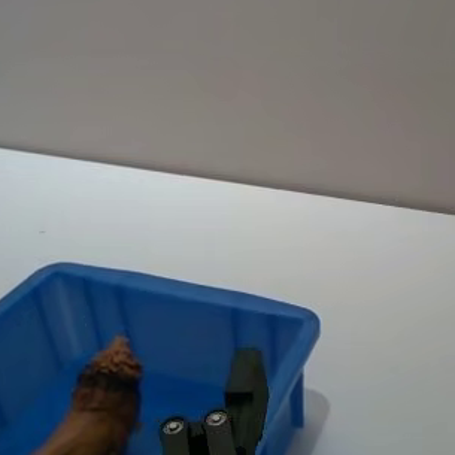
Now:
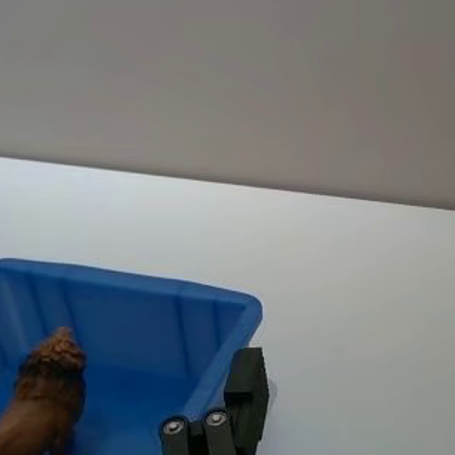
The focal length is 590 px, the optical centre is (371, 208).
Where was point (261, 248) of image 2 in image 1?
[311, 256]
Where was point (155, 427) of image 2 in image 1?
hidden
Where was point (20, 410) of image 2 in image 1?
[78, 422]
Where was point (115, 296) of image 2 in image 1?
[171, 305]
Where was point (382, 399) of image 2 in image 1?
[439, 419]
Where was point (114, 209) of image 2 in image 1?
[163, 212]
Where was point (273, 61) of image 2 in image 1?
[326, 66]
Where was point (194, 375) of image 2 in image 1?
hidden
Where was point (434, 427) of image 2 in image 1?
out of view
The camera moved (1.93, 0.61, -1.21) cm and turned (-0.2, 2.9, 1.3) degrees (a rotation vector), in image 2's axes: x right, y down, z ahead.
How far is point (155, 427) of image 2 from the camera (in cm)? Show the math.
In image 1: hidden, so can't triangulate
Depth ≈ 34.1 cm
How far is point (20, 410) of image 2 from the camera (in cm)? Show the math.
In image 1: (78, 422)
Lens distortion: too large to triangulate
Depth ≈ 28.6 cm
